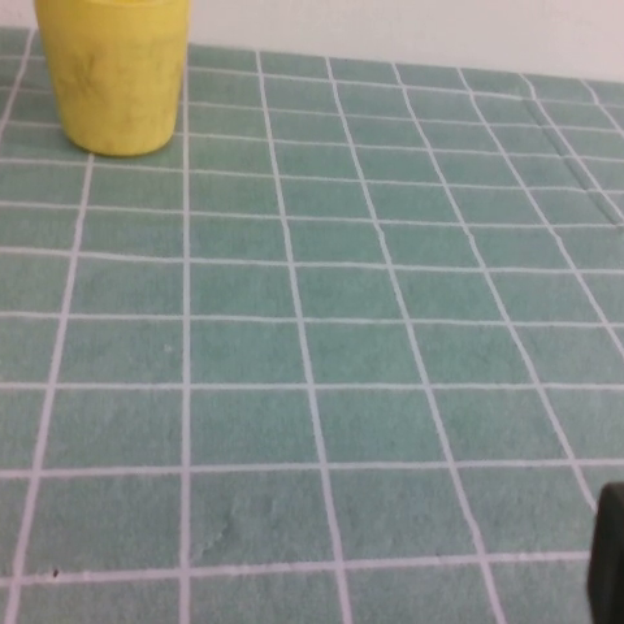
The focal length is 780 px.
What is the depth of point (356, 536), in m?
0.27
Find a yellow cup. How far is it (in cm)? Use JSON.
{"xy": [115, 72], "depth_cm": 38.6}
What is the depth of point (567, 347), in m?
0.37
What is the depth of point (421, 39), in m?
0.59
